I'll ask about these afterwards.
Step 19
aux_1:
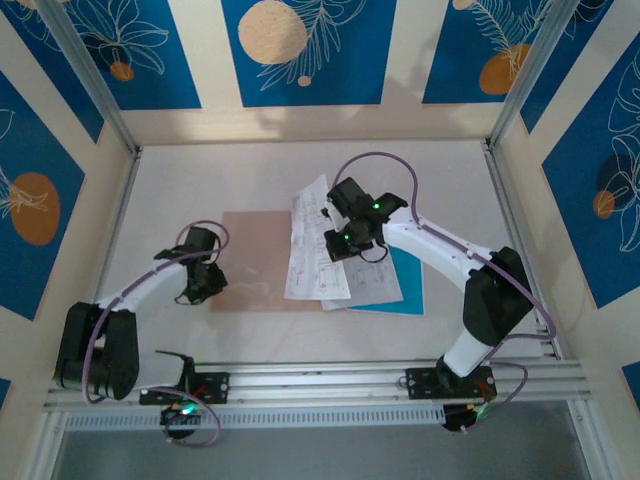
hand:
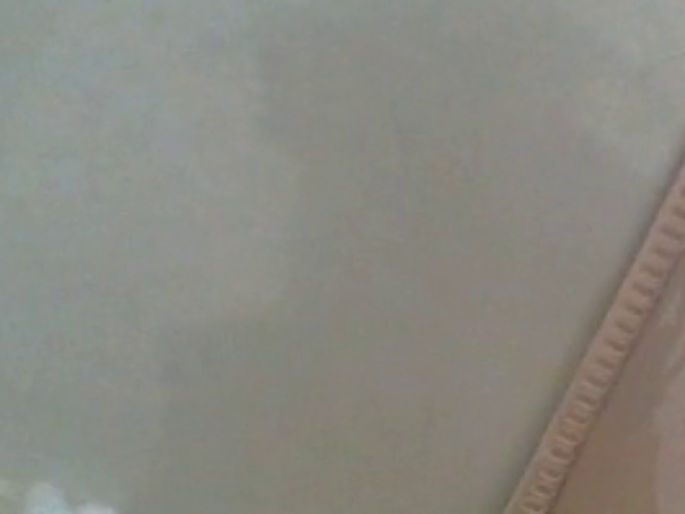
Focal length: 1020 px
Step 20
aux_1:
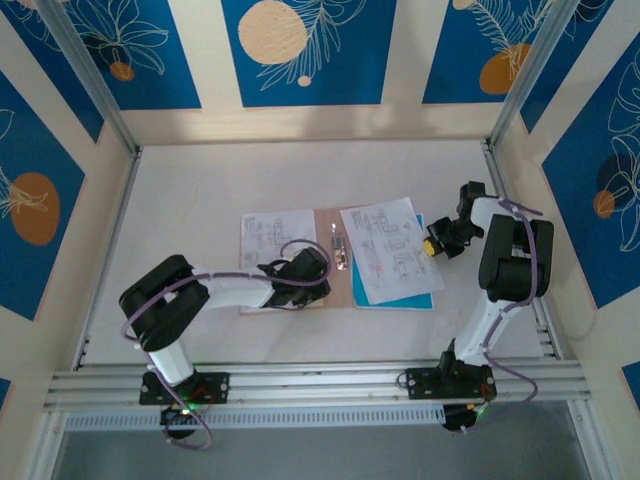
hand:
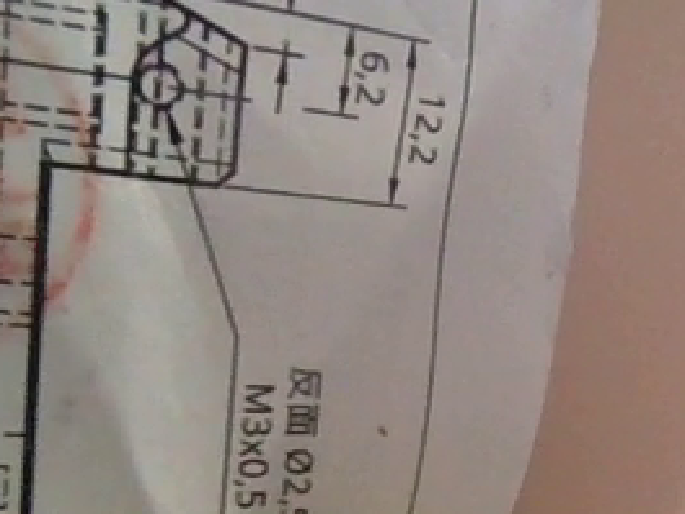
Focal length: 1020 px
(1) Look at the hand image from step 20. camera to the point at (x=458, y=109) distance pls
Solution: 3.3 inches.
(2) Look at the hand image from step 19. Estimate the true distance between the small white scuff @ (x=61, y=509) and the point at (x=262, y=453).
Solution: 0.8 inches.
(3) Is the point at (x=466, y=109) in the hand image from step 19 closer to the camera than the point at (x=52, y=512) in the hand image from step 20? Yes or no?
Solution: No.
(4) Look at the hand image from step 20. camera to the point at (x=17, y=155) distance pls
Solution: 2.9 inches.
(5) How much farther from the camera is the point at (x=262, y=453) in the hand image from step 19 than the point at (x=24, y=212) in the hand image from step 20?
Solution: 1.2 inches.
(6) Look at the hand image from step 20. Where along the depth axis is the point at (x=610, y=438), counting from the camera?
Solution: 3.6 inches.
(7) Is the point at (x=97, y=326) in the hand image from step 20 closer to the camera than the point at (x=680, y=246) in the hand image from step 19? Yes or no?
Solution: Yes.
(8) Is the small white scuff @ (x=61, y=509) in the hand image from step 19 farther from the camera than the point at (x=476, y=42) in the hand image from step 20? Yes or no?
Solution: Yes.
